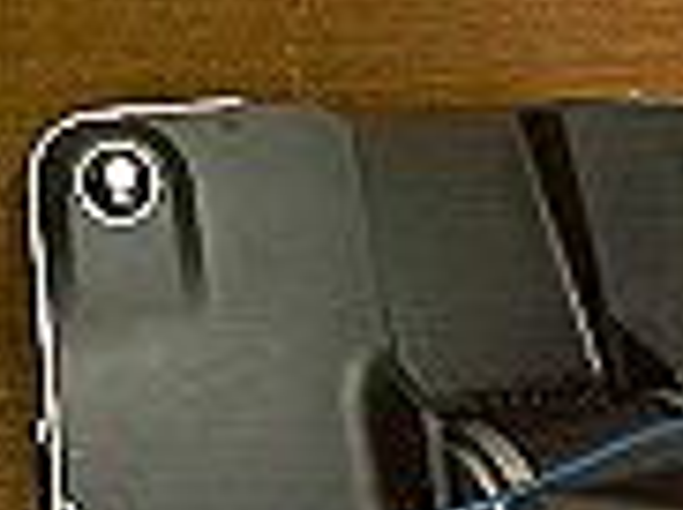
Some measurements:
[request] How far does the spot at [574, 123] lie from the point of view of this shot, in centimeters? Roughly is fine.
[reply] It's 58cm away.
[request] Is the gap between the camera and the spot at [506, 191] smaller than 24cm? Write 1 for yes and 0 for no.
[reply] 0
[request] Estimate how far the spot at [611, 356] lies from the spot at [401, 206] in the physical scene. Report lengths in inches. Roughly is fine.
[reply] 8in
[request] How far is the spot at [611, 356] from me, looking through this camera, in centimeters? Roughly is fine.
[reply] It's about 54cm away.
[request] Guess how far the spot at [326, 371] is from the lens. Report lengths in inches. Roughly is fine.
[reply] Looks like 18in.
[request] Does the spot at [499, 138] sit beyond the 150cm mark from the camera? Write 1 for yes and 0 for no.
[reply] 0
